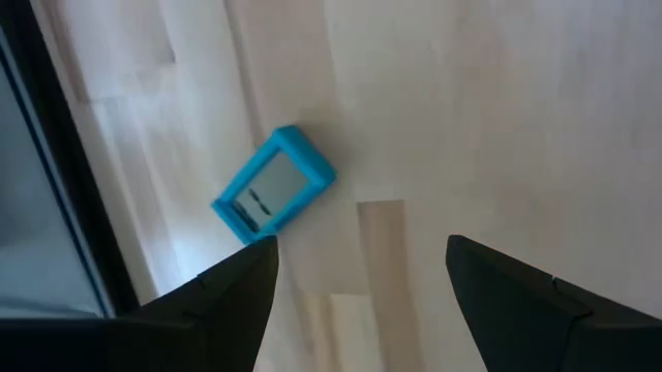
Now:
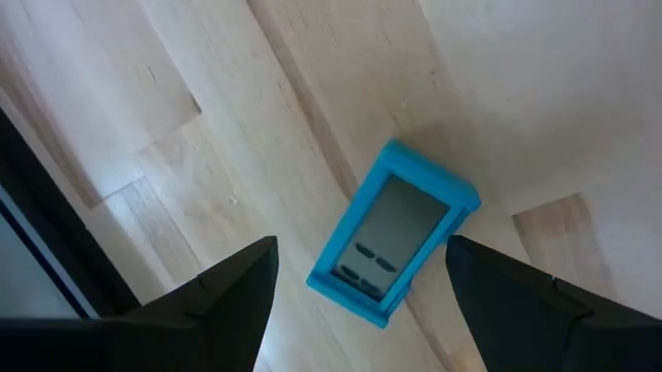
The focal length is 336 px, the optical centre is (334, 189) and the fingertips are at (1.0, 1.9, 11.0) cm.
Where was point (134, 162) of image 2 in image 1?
[120, 82]
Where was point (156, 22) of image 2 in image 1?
out of view
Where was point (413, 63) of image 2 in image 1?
[317, 78]
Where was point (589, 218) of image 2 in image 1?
[404, 221]
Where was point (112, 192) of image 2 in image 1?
[98, 98]
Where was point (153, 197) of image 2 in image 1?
[127, 115]
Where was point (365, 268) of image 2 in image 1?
[251, 207]
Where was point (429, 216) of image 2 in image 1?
[297, 184]
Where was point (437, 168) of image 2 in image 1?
[313, 155]
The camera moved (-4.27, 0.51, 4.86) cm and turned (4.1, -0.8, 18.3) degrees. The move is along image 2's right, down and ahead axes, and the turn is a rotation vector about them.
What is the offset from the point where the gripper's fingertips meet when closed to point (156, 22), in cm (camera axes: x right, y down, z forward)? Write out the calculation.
In image 1: out of view, so can't triangulate
Depth by eye ≈ 11.8 cm
Right of the camera = (x − centre x) × depth / focal length = (156 − 334) × 11.8 / 336 = -6.3 cm
Down from the camera = (y − centre y) × depth / focal length = (22 − 189) × 11.8 / 336 = -5.9 cm
From the fingertips = (right, down, depth) − fingertips = (-6.3, -5.9, 11.8) − (1.0, 1.9, 11.0) = (-7.3, -7.8, 0.8) cm
Between the fingers? no
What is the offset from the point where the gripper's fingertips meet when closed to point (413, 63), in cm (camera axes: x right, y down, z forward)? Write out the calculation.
In image 1: (317, 78)
Lens distortion: small
With the camera's turn undone = (317, 78) rotated by (-4.1, 0.8, -18.3) degrees = (292, 114)
Parallax in x = 292 − 413 = -121 px
Pixels from centre = 292 − 334 = -42 px
Depth = (focal length × move right − pixels from centre × move ahead) / parallax = (336 × (-4.27) − (-42) × 4.86) / (-121) = (-1434.72 − (-204.12)) / (-121) = -1230.6 / (-121) = 10.2 cm
Right of the camera = (x − centre x) × depth / focal length = (413 − 334) × 10.2 / 336 = 2.4 cm
Down from the camera = (y − centre y) × depth / focal length = (63 − 189) × 10.2 / 336 = -3.8 cm
From the fingertips = (right, down, depth) − fingertips = (2.4, -3.8, 10.2) − (1.0, 1.9, 11.0) = (1.4, -5.7, -0.8) cm
Between the fingers? no
